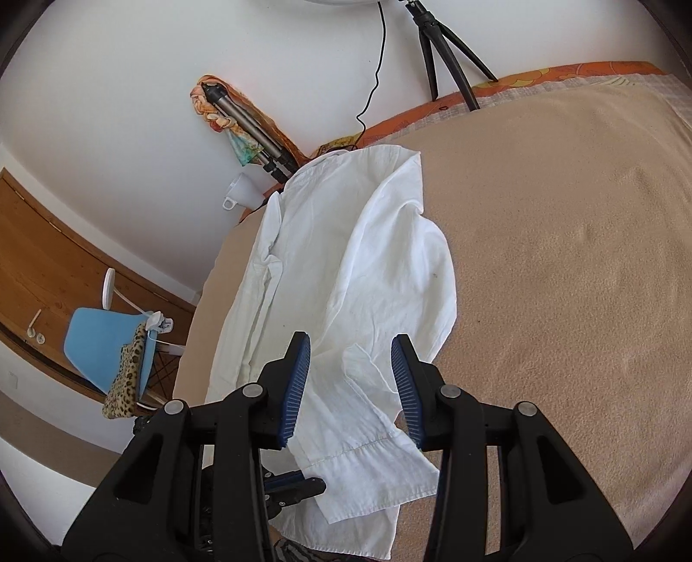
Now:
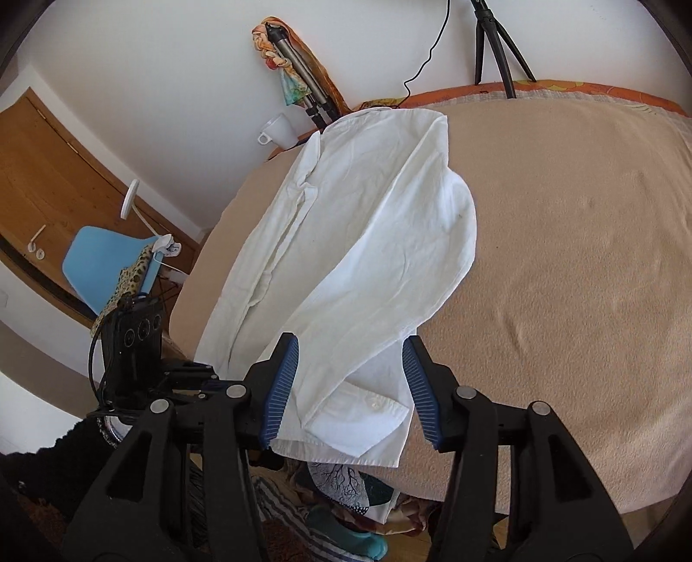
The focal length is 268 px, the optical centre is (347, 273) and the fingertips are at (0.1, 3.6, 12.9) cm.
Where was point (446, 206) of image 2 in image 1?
[418, 262]
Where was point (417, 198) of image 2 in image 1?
[386, 255]
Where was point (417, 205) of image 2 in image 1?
[385, 263]
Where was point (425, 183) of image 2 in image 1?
[393, 237]
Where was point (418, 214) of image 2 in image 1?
[387, 273]
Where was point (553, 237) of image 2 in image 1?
[547, 295]
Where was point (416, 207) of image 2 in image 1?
[385, 265]
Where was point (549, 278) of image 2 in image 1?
[545, 351]
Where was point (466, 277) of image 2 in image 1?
[441, 362]
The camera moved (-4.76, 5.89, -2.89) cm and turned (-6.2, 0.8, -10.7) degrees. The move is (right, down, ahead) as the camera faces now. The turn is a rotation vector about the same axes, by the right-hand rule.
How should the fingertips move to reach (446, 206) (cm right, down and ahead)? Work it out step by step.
Match in image 1: (418, 262)
Lens distortion: too large to triangulate
Depth ≈ 25.8 cm
Right of the camera ≈ 10.1 cm
Down from the camera ≈ -6.9 cm
From the fingertips = (right, down, depth) - fingertips = (10.1, -6.9, 25.8) - (0.1, 3.6, 12.9) = (10.0, -10.5, 12.9) cm
Between the fingers? no
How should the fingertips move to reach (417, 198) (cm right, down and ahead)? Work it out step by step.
Match in image 1: (386, 255)
Lens distortion: too large to triangulate
Depth ≈ 29.0 cm
Right of the camera ≈ 7.9 cm
Down from the camera ≈ -8.6 cm
From the fingertips = (right, down, depth) - fingertips = (7.9, -8.6, 29.0) - (0.1, 3.6, 12.9) = (7.8, -12.2, 16.1) cm
Between the fingers? no
